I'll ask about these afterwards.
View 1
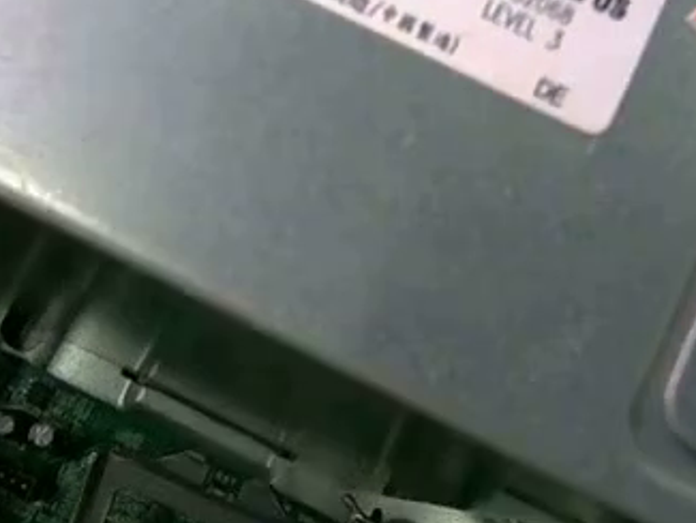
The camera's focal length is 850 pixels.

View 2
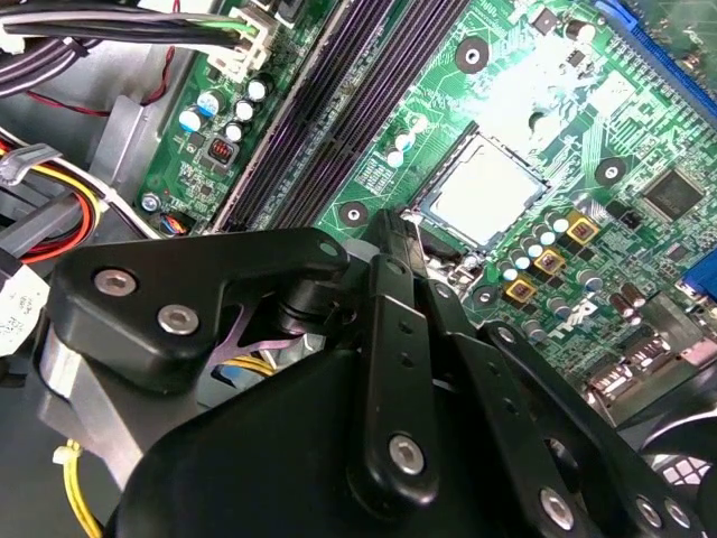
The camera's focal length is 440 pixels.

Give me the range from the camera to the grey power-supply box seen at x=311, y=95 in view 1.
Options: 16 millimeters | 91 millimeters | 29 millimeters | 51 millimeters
51 millimeters
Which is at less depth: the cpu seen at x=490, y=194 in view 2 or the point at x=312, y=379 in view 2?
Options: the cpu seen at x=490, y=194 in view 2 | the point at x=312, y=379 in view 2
the point at x=312, y=379 in view 2
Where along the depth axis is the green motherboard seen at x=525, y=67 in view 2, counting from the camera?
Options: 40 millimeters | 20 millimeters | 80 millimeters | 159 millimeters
159 millimeters
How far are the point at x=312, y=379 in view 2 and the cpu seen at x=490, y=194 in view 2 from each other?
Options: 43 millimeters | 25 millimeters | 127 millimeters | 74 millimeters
127 millimeters
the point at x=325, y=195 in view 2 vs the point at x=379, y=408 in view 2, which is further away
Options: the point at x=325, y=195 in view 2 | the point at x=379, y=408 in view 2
the point at x=325, y=195 in view 2
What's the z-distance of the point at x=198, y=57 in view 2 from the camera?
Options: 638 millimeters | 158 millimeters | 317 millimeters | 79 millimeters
158 millimeters
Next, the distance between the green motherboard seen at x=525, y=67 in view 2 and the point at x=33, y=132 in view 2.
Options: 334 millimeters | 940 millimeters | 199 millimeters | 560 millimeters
199 millimeters
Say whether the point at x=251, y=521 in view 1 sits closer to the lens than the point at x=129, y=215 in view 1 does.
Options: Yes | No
No
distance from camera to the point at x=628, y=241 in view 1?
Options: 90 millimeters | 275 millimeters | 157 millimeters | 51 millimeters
51 millimeters
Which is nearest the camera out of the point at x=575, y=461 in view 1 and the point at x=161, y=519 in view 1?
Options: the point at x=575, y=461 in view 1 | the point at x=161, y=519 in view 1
the point at x=575, y=461 in view 1
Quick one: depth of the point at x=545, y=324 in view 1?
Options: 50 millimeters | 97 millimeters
50 millimeters
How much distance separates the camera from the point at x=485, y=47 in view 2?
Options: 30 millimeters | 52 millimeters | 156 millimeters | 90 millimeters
156 millimeters
